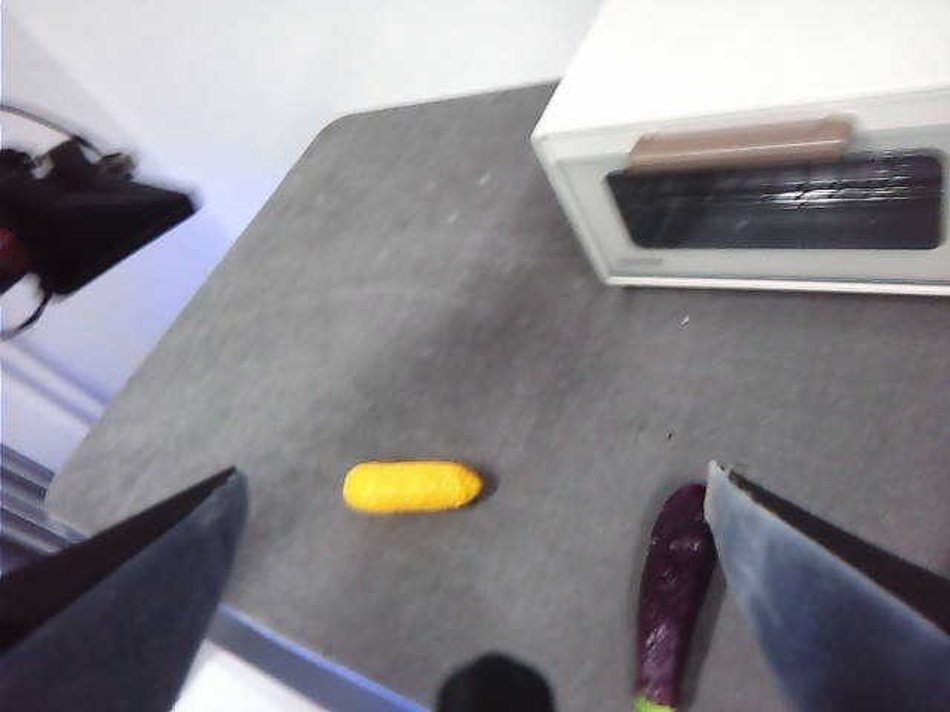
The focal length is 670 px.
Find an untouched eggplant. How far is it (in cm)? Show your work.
Pixel: (680, 556)
Edges: (641, 591), (700, 605)
Apparent size = sqrt((700 - 641)^2 + (605 - 591)^2) = 61 px
Physical size: about 3.7 cm
Distance = focal length * physical size / apparent size = 670 * 3.7 / 61 = 40.6 cm
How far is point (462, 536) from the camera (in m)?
0.555
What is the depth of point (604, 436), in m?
0.550
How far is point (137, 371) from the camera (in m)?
0.933
